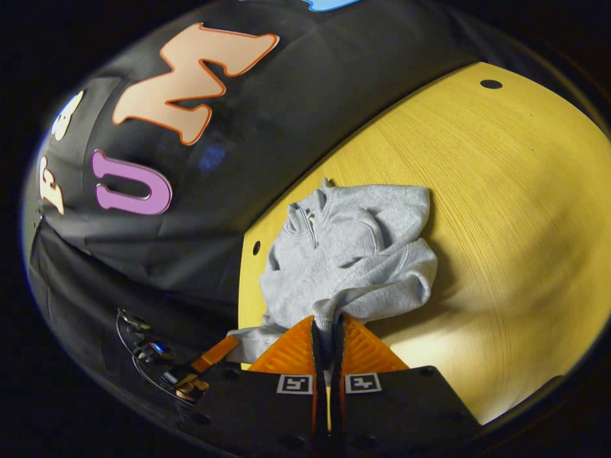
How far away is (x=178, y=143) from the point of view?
1.228 feet

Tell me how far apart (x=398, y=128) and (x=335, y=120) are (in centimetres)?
14.4

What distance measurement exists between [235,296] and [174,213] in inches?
25.09

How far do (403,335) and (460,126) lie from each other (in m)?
0.414

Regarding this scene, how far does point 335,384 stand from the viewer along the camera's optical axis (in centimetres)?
6.2

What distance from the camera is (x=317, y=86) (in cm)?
31.8

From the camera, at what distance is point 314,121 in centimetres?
39.7

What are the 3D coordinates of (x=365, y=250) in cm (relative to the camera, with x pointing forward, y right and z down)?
(29.2, 8.8, 3.7)

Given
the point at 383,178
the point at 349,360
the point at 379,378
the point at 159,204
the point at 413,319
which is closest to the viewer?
the point at 379,378

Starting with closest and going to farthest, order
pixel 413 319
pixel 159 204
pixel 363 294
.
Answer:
1. pixel 363 294
2. pixel 413 319
3. pixel 159 204

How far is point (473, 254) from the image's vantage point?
19.3 centimetres

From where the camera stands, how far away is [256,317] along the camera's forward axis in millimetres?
547

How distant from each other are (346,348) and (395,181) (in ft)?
1.099

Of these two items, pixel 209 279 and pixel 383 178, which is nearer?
pixel 383 178

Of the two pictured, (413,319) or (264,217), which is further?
(264,217)

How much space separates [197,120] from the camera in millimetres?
343

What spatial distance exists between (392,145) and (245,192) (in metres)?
0.406

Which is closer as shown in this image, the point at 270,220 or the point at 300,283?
the point at 300,283

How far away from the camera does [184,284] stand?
32.11 inches

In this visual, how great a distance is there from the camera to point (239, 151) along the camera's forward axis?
0.441 metres

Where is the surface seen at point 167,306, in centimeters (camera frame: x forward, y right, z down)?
(80.9, -73.7, 44.0)

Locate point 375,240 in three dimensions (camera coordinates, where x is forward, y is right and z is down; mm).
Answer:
(282, 101, 19)

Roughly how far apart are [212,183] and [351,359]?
0.547 metres
